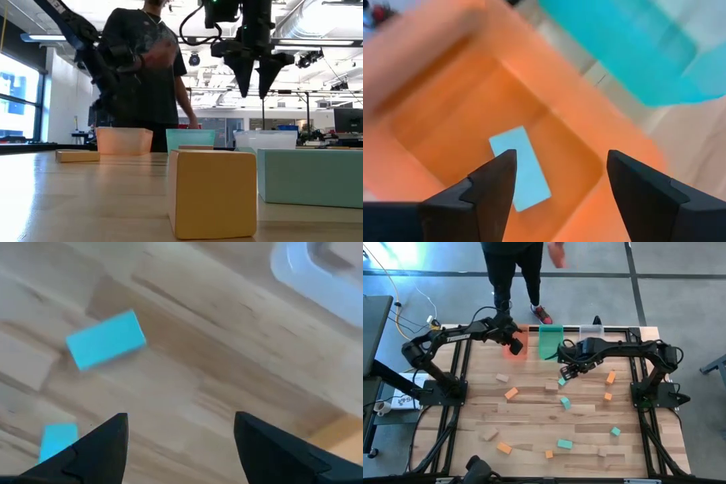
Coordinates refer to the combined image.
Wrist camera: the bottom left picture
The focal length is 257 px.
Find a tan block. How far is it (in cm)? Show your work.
Location: (8, 354)
Edges: (1, 372), (18, 339)
Size in the image = sqrt((18 - 1)^2 + (372 - 339)^2) = 37 px
True size ≈ 3.4 cm
Depth = focal length * true size / size in the image = 257 * 3.4 / 37 = 23.6 cm
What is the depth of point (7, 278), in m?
0.215
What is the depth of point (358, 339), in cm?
23.6
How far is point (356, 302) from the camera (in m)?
0.229
